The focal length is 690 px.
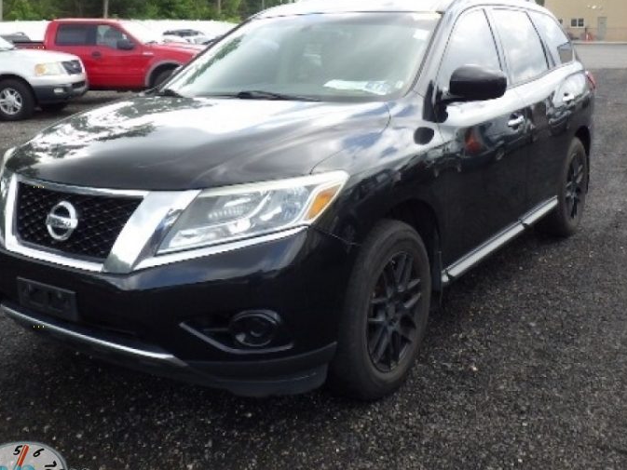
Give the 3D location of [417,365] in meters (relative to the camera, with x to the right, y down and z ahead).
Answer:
(0.50, 0.62, 3.37)

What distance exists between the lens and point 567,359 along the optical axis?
3409 mm

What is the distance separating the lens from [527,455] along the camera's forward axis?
106 inches

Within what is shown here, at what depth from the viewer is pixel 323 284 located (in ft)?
8.40

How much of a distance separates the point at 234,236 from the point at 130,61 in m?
12.8

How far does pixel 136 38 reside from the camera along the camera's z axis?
14.3 meters

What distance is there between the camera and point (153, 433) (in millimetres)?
2830

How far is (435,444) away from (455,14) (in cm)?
227

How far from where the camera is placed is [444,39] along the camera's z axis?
3573mm

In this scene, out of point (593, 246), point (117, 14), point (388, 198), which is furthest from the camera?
point (117, 14)

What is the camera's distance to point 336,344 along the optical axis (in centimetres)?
268

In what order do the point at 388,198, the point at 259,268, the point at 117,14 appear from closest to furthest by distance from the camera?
the point at 259,268 → the point at 388,198 → the point at 117,14

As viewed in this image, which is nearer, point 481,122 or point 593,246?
point 481,122

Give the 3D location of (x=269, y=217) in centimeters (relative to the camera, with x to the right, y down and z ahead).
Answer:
(-16, -6, 249)

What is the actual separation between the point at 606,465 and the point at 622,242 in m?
2.91

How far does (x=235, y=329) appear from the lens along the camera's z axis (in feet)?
8.18

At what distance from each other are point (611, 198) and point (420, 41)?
146 inches

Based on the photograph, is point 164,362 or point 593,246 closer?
point 164,362

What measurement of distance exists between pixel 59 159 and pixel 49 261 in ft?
1.40

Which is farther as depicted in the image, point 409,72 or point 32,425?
point 409,72

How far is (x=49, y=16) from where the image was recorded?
4658 centimetres

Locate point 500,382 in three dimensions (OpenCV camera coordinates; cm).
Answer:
(84, 66, 320)

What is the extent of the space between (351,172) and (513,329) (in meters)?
1.57
